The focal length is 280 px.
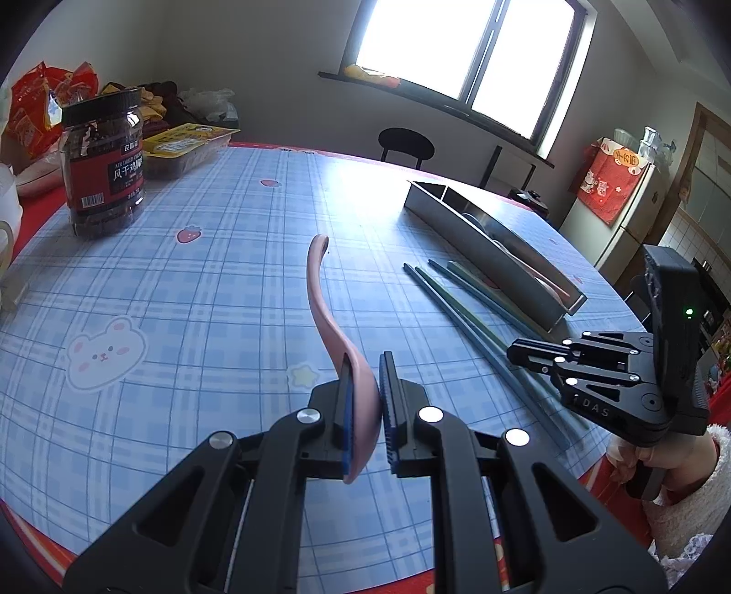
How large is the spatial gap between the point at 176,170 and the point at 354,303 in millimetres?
311

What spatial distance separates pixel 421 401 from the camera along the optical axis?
89 millimetres

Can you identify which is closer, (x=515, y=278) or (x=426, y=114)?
(x=515, y=278)

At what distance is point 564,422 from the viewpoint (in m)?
0.175

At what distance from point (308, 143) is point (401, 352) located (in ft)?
3.963

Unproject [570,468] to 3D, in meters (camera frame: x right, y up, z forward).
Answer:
(0.158, -0.134, 0.141)

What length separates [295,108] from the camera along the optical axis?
1.003 m

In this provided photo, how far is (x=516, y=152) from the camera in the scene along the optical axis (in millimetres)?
1383

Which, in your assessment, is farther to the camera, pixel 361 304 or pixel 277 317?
pixel 361 304

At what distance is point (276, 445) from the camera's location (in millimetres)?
63

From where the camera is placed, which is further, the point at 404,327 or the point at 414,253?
the point at 414,253

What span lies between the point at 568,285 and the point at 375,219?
0.265 metres

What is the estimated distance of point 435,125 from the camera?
1.203 m

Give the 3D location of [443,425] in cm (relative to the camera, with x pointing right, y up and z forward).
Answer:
(2.2, -3.8, 7.2)

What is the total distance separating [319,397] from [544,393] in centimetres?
20.6

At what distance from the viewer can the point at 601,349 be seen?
16.4 cm

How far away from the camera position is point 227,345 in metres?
0.157

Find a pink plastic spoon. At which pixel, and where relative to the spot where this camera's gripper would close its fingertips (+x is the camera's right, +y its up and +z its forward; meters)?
(327,311), offset (-0.018, 0.026, 0.004)
